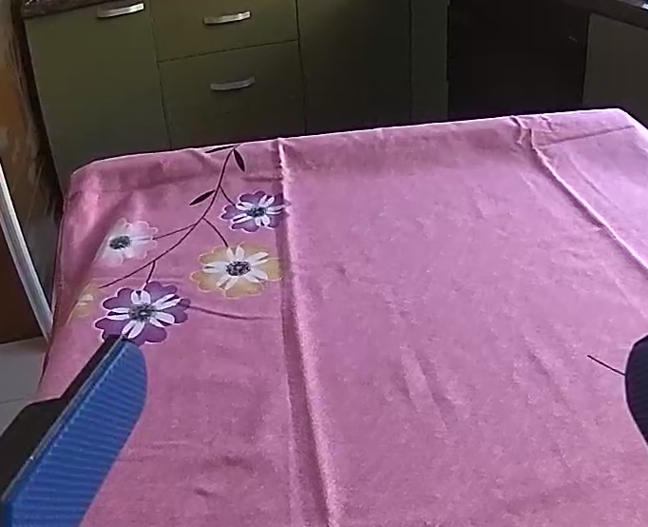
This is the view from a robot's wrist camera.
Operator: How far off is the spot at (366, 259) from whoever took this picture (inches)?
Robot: ~17.9 in.
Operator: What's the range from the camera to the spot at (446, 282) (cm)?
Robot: ~42.1 cm.
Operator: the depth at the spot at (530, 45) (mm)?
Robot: ~1284 mm.
